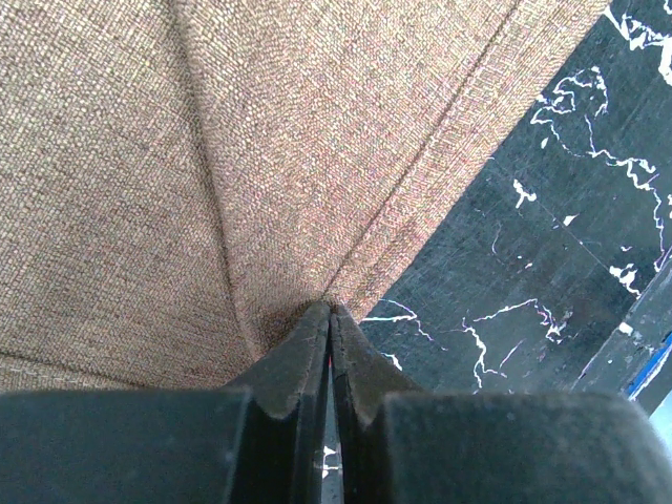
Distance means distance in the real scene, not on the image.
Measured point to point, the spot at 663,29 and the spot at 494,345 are 144 mm apart.
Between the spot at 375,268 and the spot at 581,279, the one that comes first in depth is the spot at 375,268.
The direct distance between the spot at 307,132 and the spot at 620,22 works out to 129 mm.
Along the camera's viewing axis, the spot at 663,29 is 174 mm out.
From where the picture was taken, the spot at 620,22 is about 163 mm away.
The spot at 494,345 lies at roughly 210 mm from the camera.
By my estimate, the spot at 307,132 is 121 mm from the camera.
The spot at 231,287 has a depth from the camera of 132 mm.
